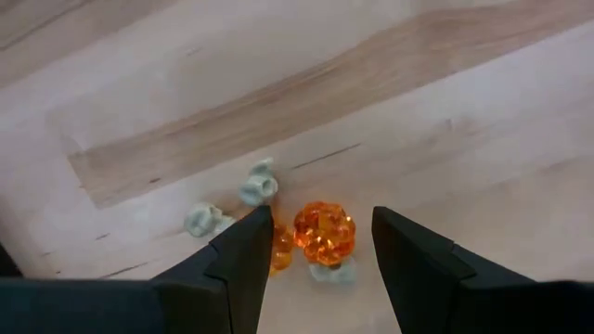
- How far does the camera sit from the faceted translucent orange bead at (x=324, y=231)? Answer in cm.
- 10.6 cm.
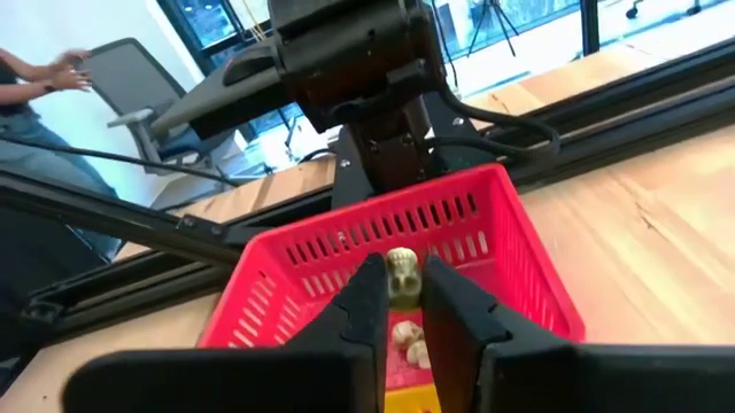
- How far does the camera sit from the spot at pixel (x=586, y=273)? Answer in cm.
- 18.8 cm.
